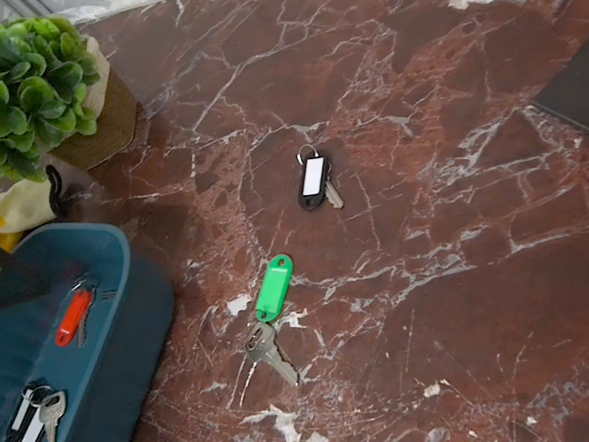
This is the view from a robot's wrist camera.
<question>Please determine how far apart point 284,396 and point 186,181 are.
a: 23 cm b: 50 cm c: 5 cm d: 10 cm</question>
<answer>a: 23 cm</answer>
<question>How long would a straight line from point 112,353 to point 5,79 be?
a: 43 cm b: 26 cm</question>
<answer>b: 26 cm</answer>
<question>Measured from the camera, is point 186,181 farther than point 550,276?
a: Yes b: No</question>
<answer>a: Yes</answer>
